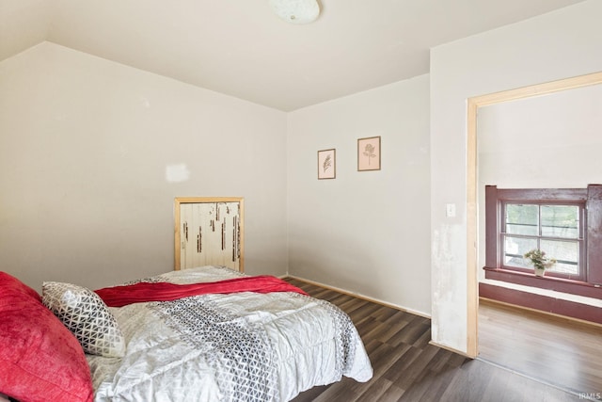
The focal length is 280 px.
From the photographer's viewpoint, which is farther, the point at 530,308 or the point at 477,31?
the point at 530,308

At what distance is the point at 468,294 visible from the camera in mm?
2326

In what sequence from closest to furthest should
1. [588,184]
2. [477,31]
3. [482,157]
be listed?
1. [477,31]
2. [588,184]
3. [482,157]

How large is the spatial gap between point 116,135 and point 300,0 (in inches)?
86.9

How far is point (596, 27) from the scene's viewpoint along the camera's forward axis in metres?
1.86

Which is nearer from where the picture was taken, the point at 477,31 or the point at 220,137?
the point at 477,31

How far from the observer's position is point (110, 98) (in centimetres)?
280

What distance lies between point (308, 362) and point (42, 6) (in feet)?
9.48

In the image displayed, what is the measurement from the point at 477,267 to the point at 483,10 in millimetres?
1935

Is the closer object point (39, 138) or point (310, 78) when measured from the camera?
point (39, 138)

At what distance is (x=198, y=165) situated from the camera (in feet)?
11.4

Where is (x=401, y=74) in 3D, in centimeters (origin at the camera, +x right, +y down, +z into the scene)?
(111, -139, 312)

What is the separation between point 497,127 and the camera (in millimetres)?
2863

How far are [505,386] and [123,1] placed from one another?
3.71 meters

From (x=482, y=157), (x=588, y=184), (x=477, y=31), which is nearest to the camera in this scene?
(x=477, y=31)

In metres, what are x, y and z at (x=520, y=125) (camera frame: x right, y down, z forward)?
(2.14, -0.73, 2.75)

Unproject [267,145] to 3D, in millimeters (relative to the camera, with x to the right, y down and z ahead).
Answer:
(-508, -844, 4289)

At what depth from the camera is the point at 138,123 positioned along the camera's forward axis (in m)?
2.99

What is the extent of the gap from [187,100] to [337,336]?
305 centimetres

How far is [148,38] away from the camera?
7.83 ft

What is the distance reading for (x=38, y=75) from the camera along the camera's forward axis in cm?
241

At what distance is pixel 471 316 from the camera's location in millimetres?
2309

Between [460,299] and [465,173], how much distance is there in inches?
41.6
